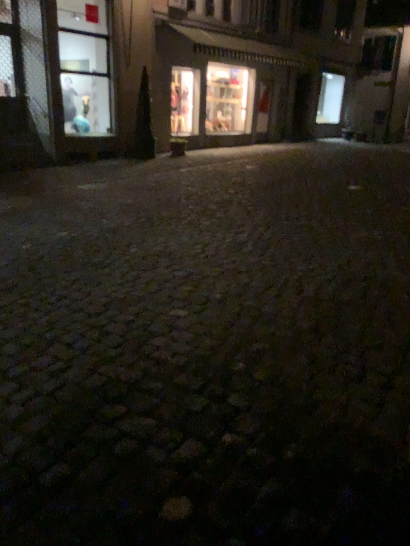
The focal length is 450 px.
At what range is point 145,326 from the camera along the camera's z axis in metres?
2.98

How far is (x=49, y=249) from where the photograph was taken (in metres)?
4.65

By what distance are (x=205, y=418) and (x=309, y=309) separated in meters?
1.36

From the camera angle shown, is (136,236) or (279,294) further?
(136,236)

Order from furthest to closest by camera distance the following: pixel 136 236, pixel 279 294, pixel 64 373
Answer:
pixel 136 236 → pixel 279 294 → pixel 64 373

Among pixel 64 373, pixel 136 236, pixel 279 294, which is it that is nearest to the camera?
pixel 64 373

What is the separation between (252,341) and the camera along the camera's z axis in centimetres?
275

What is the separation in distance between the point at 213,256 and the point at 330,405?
2.39m

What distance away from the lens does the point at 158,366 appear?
8.19 ft

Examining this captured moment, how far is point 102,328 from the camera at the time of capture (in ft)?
9.73

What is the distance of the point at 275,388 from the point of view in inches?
88.7

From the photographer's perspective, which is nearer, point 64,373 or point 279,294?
point 64,373

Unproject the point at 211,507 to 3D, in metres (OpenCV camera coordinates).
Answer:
(0.03, 0.86, 1.60)

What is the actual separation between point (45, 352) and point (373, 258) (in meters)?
2.96

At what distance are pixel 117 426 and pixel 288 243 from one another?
309cm

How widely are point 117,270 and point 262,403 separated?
2.22 metres

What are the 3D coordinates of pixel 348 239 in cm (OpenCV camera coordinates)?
(153, -30, 474)

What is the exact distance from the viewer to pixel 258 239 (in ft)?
15.8

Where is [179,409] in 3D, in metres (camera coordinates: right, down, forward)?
(-0.12, 0.68, 2.12)

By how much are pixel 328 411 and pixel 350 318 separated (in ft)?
3.44

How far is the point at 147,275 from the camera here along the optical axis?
12.7ft

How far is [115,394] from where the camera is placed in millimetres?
2258
